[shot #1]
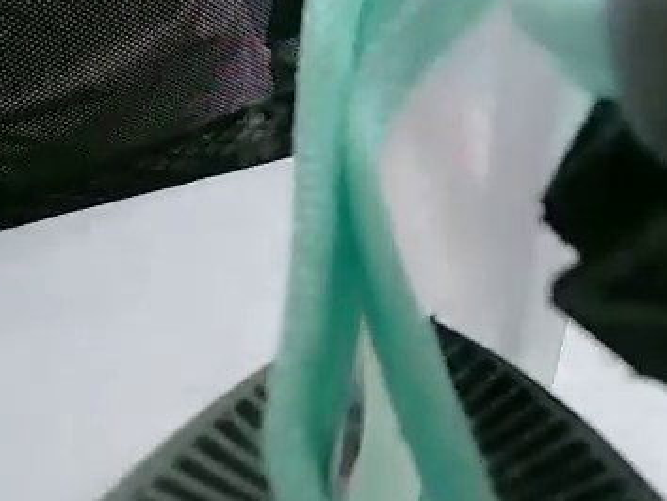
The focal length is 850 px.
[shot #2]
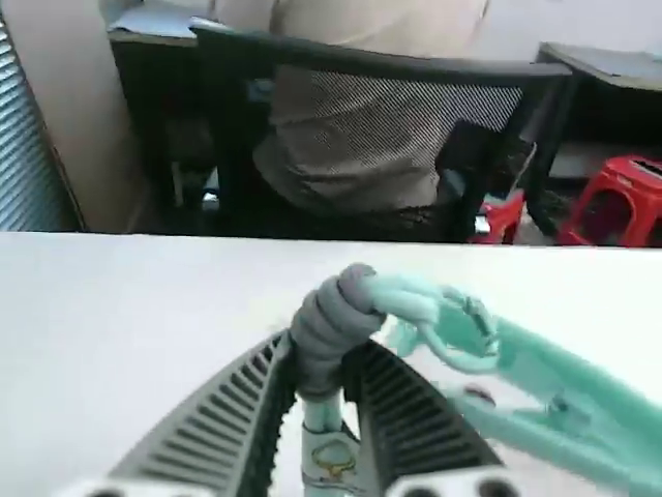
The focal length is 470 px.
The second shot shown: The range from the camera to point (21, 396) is 12.6 in.
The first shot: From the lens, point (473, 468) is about 4.0 in away.
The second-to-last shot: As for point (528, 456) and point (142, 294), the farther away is point (142, 294).
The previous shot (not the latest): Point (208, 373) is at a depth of 13.9 in.
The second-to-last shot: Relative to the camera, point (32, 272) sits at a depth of 16.8 in.
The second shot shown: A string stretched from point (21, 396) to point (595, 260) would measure 19.9 in.
